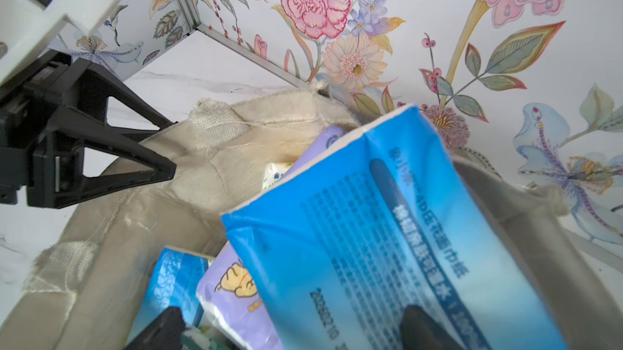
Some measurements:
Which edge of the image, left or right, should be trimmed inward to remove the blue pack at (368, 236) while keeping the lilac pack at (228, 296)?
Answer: right
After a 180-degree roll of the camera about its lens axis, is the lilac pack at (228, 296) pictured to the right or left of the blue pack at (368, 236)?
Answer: right
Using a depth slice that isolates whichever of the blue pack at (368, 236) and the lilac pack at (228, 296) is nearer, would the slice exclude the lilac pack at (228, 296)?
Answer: yes
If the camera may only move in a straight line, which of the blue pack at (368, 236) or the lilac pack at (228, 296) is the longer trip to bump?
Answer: the lilac pack
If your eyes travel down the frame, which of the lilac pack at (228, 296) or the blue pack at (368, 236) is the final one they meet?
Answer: the lilac pack
